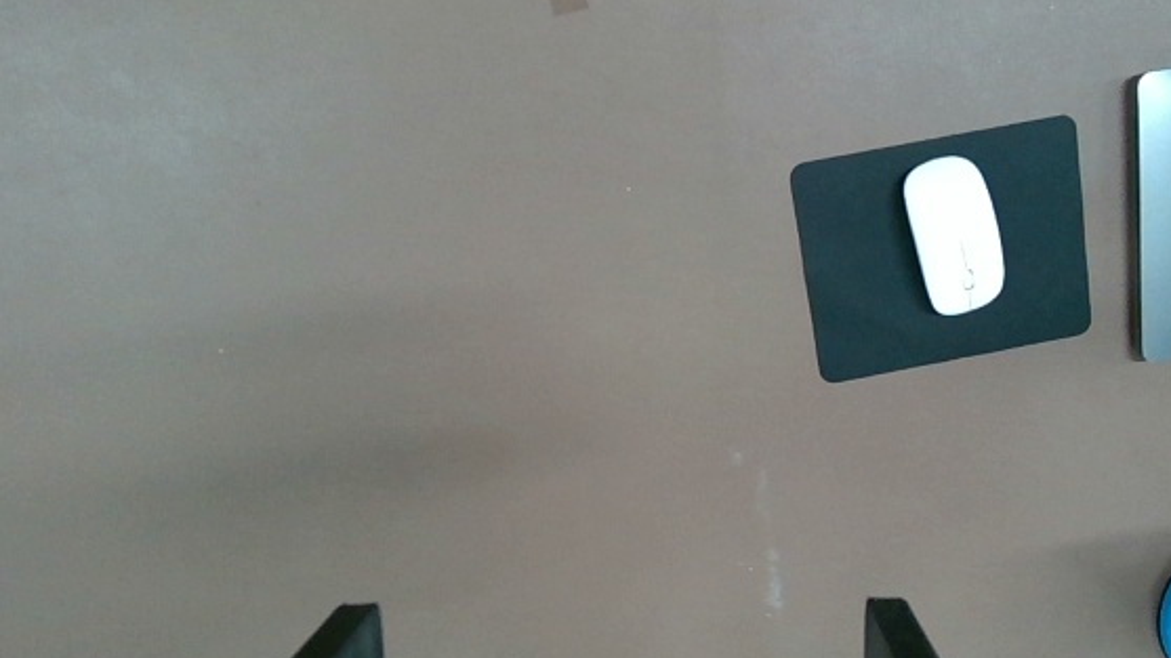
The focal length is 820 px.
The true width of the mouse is 6.1 centimetres.
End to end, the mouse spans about 11.1 centimetres.
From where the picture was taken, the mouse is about 56.3 centimetres away.
